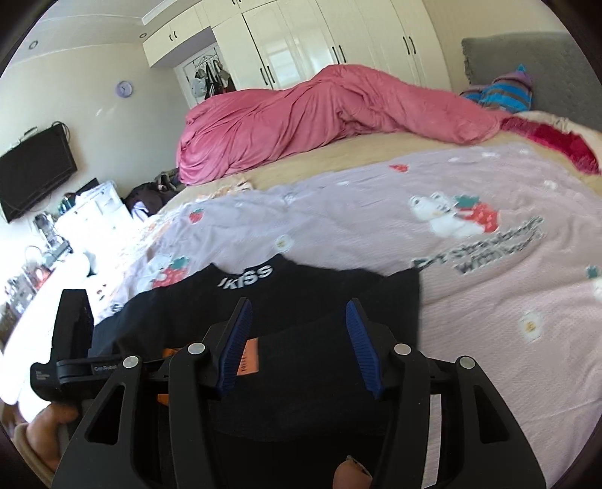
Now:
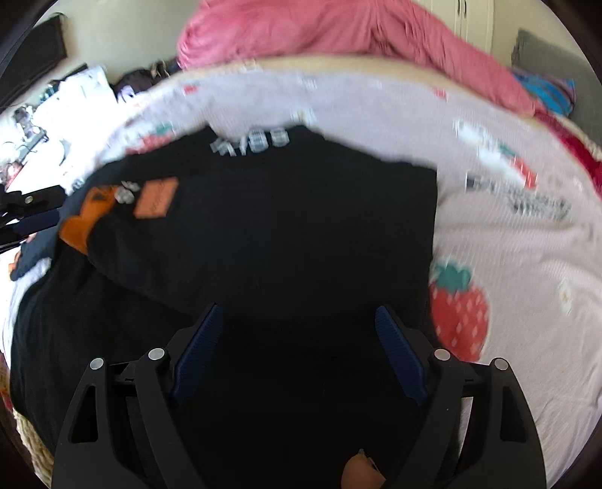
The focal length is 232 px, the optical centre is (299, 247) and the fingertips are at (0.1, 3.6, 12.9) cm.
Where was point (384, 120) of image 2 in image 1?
[347, 228]
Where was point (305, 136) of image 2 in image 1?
[283, 263]
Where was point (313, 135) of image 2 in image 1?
[289, 262]
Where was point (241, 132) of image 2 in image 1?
[239, 267]
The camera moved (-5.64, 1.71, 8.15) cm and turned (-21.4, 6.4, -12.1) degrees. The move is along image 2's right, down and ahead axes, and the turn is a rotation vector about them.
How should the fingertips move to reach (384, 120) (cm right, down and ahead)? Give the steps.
Same point in image 1: (347, 228)
Lens distortion: too large to triangulate
Depth by eye ≈ 25.8 cm
Right of the camera ≈ 11.3 cm
Down from the camera ≈ -16.8 cm
Offset = (right, down, depth) − fingertips = (11.3, -16.8, 25.8) − (0.1, 3.6, 12.9) = (11.2, -20.4, 12.9) cm
Between the fingers? no
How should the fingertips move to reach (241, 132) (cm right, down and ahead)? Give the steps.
Same point in image 1: (239, 267)
Lens distortion: too large to triangulate
Depth by eye ≈ 25.9 cm
Right of the camera ≈ -7.3 cm
Down from the camera ≈ -14.4 cm
Offset = (right, down, depth) − fingertips = (-7.3, -14.4, 25.9) − (0.1, 3.6, 12.9) = (-7.4, -18.0, 13.0) cm
Between the fingers? no
